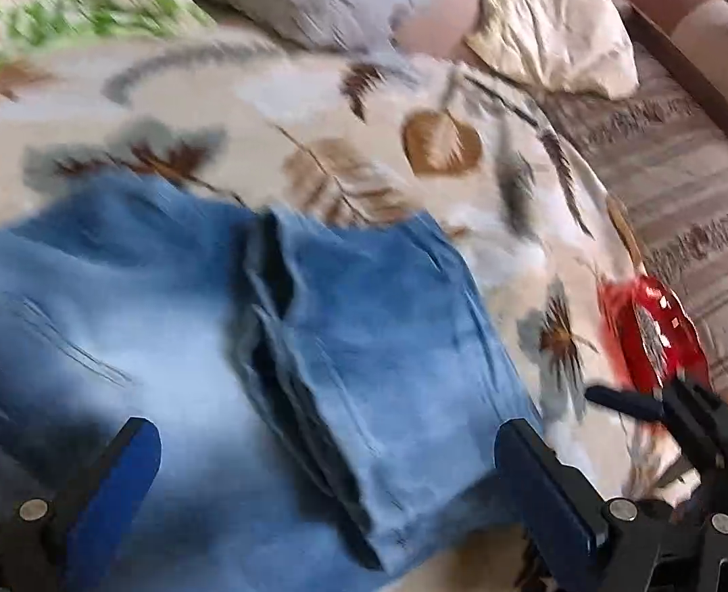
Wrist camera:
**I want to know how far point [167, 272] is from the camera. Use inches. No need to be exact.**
approx. 7 inches

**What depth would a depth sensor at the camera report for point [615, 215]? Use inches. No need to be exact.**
approx. 21 inches

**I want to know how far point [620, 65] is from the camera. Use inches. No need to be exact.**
approx. 23 inches

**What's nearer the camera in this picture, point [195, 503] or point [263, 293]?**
point [195, 503]

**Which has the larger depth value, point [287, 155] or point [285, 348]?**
point [287, 155]

